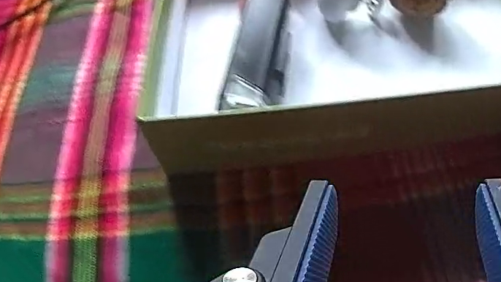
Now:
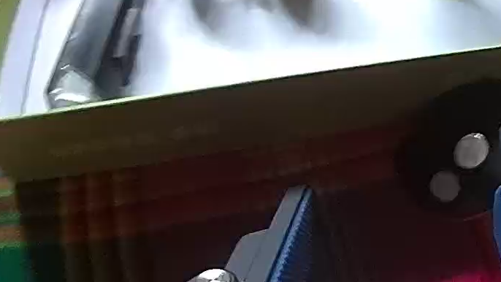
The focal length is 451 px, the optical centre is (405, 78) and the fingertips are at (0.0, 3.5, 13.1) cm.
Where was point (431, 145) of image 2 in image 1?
out of view
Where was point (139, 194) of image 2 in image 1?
[293, 187]
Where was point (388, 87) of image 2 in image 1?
[500, 104]
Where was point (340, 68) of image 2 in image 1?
[461, 89]
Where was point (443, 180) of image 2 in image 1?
out of view
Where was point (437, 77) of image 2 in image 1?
out of view
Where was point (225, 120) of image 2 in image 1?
[374, 127]
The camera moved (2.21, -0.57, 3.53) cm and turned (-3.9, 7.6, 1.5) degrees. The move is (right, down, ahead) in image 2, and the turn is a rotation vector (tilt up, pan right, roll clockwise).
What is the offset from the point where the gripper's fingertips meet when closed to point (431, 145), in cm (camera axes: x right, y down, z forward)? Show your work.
Match in image 1: out of view, so can't triangulate
Depth by eye ≈ 13.8 cm
Right of the camera = (x - centre x) * depth / focal length = (431 - 405) * 13.8 / 451 = 0.8 cm
Down from the camera = (y - centre y) * depth / focal length = (145 - 78) * 13.8 / 451 = 2.1 cm
From the fingertips = (right, down, depth) - fingertips = (0.8, 2.1, 13.8) - (0.0, 3.5, 13.1) = (0.8, -1.4, 0.7) cm
Between the fingers? maybe
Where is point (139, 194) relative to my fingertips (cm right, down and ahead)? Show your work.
Match in image 1: (293, 187)
Lens distortion: too large to triangulate
Depth by eye ≈ 11.9 cm
Right of the camera ≈ -8.3 cm
Down from the camera ≈ 3.6 cm
From the fingertips = (right, down, depth) - fingertips = (-8.3, 3.6, 11.9) - (0.0, 3.5, 13.1) = (-8.3, 0.1, -1.2) cm
Between the fingers? no
